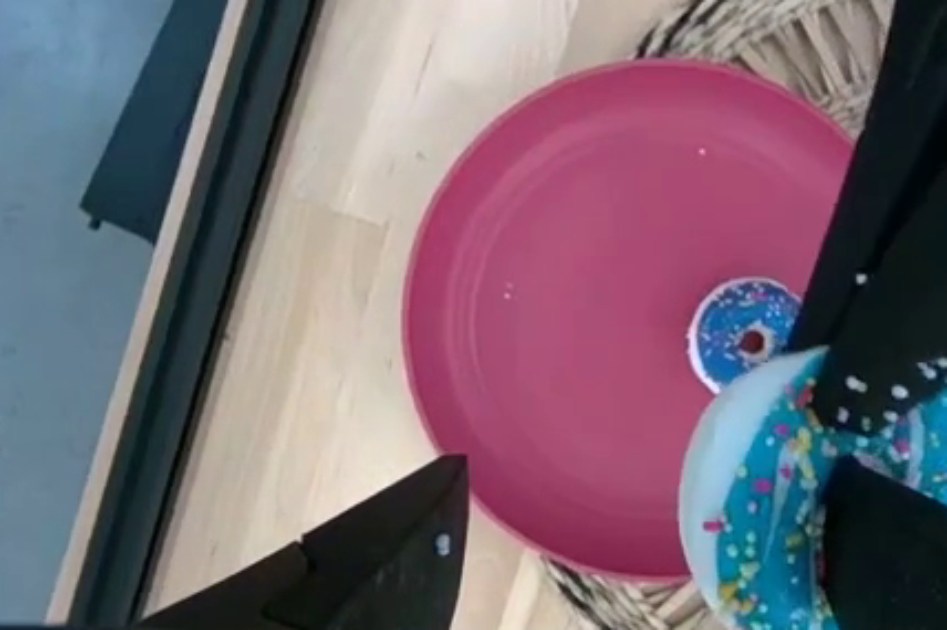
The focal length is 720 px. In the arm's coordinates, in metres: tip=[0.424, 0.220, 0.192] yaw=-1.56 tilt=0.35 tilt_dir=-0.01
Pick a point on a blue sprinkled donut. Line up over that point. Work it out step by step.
Blue sprinkled donut: at (771, 518)
Going straight down, the gripper lands at: (602, 411)
Gap right in the picture ≈ 0.017 m
Gap up in the picture ≈ -0.003 m
Picture right, in the arm's axes = (cos(yaw), sin(yaw)) = (cos(-1.56), sin(-1.56)) = (0.011, -1.000)
Picture up, in the arm's axes = (-sin(yaw), cos(yaw)) = (1.000, 0.011)
Move = gap right * picture right + gap up * picture up = 0.017 * (0.011, -1.000) + (-0.003) * (1.000, 0.011) = (-0.003, -0.017) m
New position = tip + move = (0.424, 0.220) + (-0.003, -0.017) = (0.421, 0.203) m
Length of the move = sqrt((-0.003)^2 + (-0.017)^2) = 0.017 m
Lined up to begin with (within 0.02 m)? 0.017 < 0.02, so yes
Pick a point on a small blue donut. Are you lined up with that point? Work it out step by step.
Small blue donut: at (748, 332)
Going straight down, the gripper lands at: (602, 411)
Gap right in the picture ≈ 0.056 m
Gap up in the picture ≈ 0.031 m
Picture right, in the arm's axes = (cos(yaw), sin(yaw)) = (cos(-1.56), sin(-1.56)) = (0.011, -1.000)
Picture up, in the arm's axes = (-sin(yaw), cos(yaw)) = (1.000, 0.011)
Move = gap right * picture right + gap up * picture up = 0.056 * (0.011, -1.000) + 0.031 * (1.000, 0.011) = (0.032, -0.056) m
New position = tip + move = (0.424, 0.220) + (0.032, -0.056) = (0.456, 0.164) m
Length of the move = sqrt(0.032^2 + (-0.056)^2) = 0.064 m
Lined up (within 0.02 m)? 0.064 >= 0.02, so no
